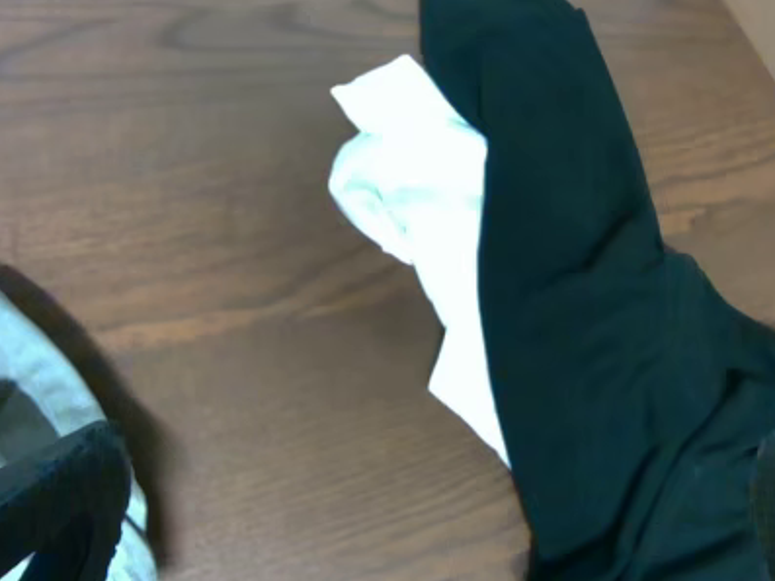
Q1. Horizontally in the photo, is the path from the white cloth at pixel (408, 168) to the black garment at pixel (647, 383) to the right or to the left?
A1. right

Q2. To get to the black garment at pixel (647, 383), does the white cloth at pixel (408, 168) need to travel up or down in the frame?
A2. down

